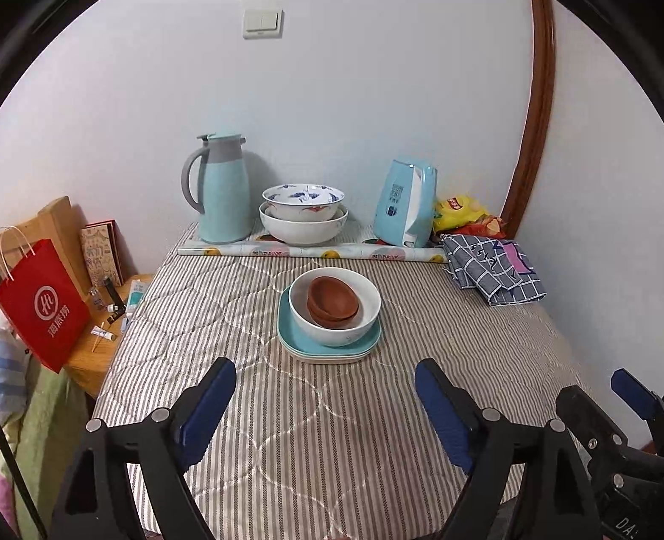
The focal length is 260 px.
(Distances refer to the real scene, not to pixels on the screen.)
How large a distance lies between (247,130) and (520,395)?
78.4cm

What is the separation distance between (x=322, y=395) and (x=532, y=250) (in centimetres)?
79.1

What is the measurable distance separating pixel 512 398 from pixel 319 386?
1.016ft

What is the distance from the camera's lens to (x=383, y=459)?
0.237 meters

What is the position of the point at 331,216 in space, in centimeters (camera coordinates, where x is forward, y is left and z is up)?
(55.7, 0.0, 11.6)

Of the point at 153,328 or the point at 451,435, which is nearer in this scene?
the point at 451,435

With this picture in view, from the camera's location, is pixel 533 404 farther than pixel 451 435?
Yes

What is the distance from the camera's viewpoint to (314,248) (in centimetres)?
53.8

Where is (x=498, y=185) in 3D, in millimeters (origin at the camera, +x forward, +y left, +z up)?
(700, -547, 289)

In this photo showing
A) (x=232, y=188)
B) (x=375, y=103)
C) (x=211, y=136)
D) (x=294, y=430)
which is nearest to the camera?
(x=294, y=430)

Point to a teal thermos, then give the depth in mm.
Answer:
(222,187), 489 mm

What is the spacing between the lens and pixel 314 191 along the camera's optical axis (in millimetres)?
637

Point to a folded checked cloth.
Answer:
(491, 268)

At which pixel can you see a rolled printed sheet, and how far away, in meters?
(313, 252), 0.534 meters

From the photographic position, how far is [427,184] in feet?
1.589

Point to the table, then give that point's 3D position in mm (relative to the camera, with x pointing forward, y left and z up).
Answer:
(330,442), at (251, 1, -196)

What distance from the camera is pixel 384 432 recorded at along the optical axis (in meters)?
0.265

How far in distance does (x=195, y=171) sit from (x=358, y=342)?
51.7 centimetres

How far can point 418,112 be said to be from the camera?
56.6 cm

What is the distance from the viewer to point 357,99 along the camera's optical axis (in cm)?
53.8

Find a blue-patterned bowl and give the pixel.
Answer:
(303, 202)

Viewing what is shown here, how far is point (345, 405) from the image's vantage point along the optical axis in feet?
0.957

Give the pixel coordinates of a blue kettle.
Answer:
(406, 204)
